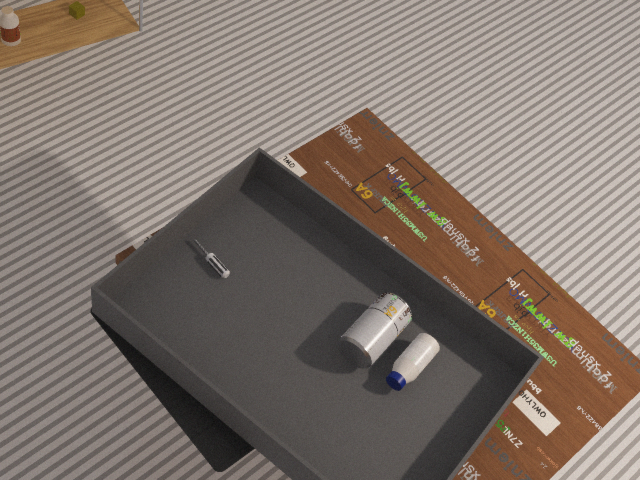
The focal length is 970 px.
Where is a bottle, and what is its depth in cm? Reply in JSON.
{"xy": [412, 361], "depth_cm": 153.1}
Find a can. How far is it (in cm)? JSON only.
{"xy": [375, 330], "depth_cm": 152.6}
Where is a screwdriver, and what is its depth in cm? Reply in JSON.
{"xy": [214, 262], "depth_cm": 160.7}
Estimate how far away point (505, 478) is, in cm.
149.3
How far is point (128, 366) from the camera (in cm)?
218.5
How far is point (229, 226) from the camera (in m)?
1.673
